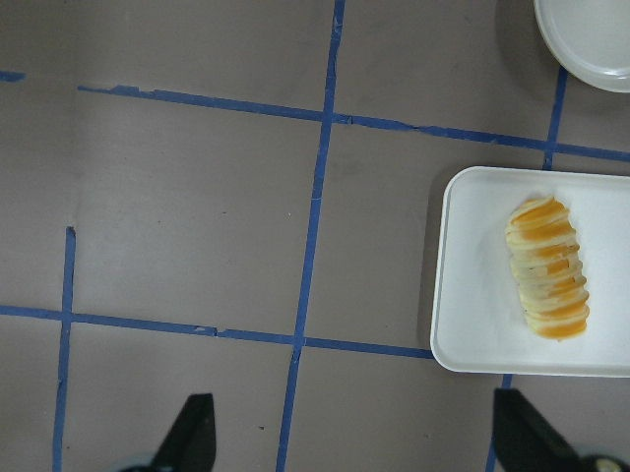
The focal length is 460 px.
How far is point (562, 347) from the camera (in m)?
0.51
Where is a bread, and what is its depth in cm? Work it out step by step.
Pixel: (545, 263)
Endpoints: (533, 200), (561, 338)
Apparent size = √((561 − 533)² + (338 − 200)²) = 141 px
Actual size ≈ 14.5 cm
Distance from the camera = focal length × actual size / apparent size = 460 × 14.5 / 141 = 47.3 cm
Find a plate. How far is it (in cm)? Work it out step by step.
Pixel: (479, 331)
Endpoints: (529, 372), (536, 170)
Apparent size = √((536 − 529)² + (372 − 170)²) = 202 px
Actual size ≈ 22.2 cm
Distance from the camera = focal length × actual size / apparent size = 460 × 22.2 / 202 = 50.6 cm
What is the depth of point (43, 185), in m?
0.46
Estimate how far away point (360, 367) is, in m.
0.50
